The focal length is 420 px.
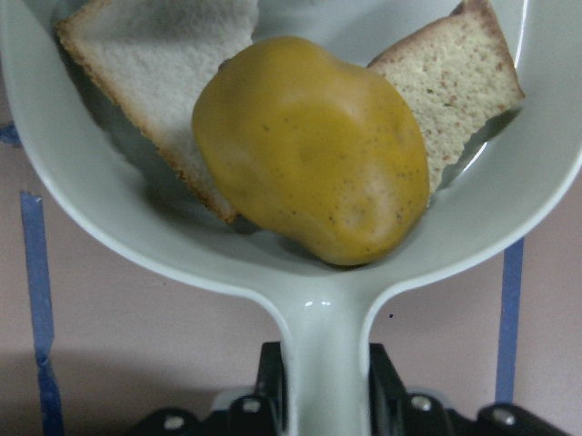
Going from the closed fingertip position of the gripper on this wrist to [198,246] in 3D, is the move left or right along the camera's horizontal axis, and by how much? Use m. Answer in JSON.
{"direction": "left", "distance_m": 0.048}

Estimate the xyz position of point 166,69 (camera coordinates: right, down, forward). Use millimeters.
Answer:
(-50, -59, 167)

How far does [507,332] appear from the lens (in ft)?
0.736

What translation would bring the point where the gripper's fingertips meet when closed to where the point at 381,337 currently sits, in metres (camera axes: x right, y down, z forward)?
(0.034, 0.005, 0.061)

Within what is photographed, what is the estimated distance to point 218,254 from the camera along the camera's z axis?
161mm

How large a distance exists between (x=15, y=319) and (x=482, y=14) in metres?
0.254

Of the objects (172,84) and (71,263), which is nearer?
(172,84)

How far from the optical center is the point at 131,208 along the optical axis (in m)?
0.163

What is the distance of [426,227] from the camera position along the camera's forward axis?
0.171m

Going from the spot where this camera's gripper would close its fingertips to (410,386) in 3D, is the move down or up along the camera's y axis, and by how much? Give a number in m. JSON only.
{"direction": "down", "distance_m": 0.032}

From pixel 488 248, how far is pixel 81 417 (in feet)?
0.690

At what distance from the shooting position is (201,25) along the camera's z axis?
169 millimetres

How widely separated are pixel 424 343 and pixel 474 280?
0.139 ft

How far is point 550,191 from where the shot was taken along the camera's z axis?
0.481 feet

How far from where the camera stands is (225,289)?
0.143 m

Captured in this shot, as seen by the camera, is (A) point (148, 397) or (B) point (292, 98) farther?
(A) point (148, 397)

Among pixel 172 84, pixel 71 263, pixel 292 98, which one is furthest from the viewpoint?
pixel 71 263

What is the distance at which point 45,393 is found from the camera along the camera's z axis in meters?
0.213

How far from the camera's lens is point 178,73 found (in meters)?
0.167

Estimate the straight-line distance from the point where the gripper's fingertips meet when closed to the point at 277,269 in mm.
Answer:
42

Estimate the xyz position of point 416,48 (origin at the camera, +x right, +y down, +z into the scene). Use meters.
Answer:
(0.051, -0.070, 0.173)

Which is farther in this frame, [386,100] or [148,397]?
[148,397]

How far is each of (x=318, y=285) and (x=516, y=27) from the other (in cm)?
14.3

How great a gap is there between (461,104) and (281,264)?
0.318ft

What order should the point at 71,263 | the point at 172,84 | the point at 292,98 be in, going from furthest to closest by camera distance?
1. the point at 71,263
2. the point at 172,84
3. the point at 292,98

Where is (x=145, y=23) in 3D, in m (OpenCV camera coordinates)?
(-0.058, -0.077, 0.167)

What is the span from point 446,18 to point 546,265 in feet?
0.447
